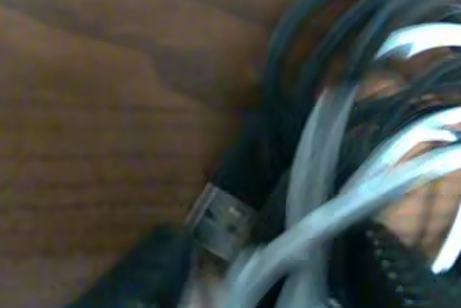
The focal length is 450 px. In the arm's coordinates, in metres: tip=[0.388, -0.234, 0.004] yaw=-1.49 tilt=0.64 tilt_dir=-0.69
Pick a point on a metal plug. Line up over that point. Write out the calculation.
Metal plug: pixel (220, 216)
Going straight down, the gripper lands at: (267, 248)
Error right in the picture: about -0.007 m
Error up in the picture: about 0.006 m
Picture right, in the arm's axes = (cos(yaw), sin(yaw)) = (cos(-1.49), sin(-1.49)) = (0.081, -0.997)
Picture up, in the arm's axes = (-sin(yaw), cos(yaw)) = (0.997, 0.081)
Move = error right * picture right + error up * picture up = -0.007 * (0.081, -0.997) + 0.006 * (0.997, 0.081) = (0.005, 0.007) m
Target = tip + move = (0.388, -0.234) + (0.005, 0.007) = (0.393, -0.227) m
Distance to move = sqrt(0.005^2 + 0.007^2) = 0.009 m
Lined up to begin with (within 0.02 m)? 0.009 < 0.02, so yes
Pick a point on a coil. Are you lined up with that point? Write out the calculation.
Coil: pixel (446, 119)
Going straight down, the gripper lands at: (267, 248)
Error right in the picture: about 0.039 m
Error up in the picture: about 0.027 m
Picture right, in the arm's axes = (cos(yaw), sin(yaw)) = (cos(-1.49), sin(-1.49)) = (0.081, -0.997)
Picture up, in the arm's axes = (-sin(yaw), cos(yaw)) = (0.997, 0.081)
Move = error right * picture right + error up * picture up = 0.039 * (0.081, -0.997) + 0.027 * (0.997, 0.081) = (0.030, -0.037) m
Target = tip + move = (0.388, -0.234) + (0.030, -0.037) = (0.418, -0.271) m
Distance to move = sqrt(0.030^2 + (-0.037)^2) = 0.048 m
Lined up (within 0.02 m)? 0.048 >= 0.02, so no
